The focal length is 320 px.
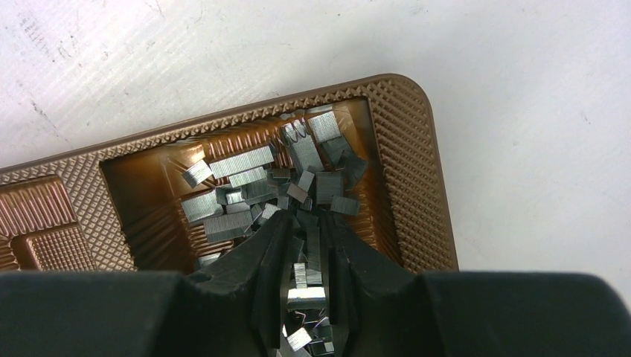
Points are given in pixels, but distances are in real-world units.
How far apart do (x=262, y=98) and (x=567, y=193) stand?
6.37 inches

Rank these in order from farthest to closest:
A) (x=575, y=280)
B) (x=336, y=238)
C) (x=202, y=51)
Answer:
1. (x=202, y=51)
2. (x=336, y=238)
3. (x=575, y=280)

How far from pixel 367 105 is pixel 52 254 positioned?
0.577ft

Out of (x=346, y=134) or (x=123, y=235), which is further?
(x=346, y=134)

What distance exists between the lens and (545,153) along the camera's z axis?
0.160 metres

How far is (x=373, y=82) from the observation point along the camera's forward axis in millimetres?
110

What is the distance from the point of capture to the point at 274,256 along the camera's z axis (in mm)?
93

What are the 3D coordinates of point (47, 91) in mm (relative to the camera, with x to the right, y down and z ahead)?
(-126, -41, 151)

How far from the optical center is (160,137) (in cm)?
11.0

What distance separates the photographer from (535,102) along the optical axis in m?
0.155

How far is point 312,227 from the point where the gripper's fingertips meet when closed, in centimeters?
1.1

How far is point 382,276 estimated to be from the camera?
7.6 cm

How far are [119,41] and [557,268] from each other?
0.249 metres

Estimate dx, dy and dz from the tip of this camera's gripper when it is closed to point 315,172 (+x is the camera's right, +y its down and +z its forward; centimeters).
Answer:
(0.4, -2.1, 0.7)

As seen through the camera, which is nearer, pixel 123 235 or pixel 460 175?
pixel 123 235

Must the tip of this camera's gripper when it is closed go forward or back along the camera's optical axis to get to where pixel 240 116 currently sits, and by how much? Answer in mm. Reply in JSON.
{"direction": "back", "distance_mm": 40}

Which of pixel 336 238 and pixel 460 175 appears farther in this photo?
pixel 460 175

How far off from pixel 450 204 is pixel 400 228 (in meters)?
0.059

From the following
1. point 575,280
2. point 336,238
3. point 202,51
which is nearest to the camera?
point 575,280

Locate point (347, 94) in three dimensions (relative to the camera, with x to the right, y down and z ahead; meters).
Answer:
(0.012, -0.029, 0.111)

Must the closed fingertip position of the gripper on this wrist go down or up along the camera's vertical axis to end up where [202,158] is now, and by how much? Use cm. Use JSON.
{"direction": "up", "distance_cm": 2.8}

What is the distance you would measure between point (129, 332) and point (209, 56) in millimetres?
143

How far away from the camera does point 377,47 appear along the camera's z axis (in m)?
0.149

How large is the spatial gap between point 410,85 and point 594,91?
0.113 metres

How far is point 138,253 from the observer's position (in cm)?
12.4

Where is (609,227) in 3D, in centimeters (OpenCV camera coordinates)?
(15.6, 2.6, 16.8)

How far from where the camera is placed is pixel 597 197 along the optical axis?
0.165m
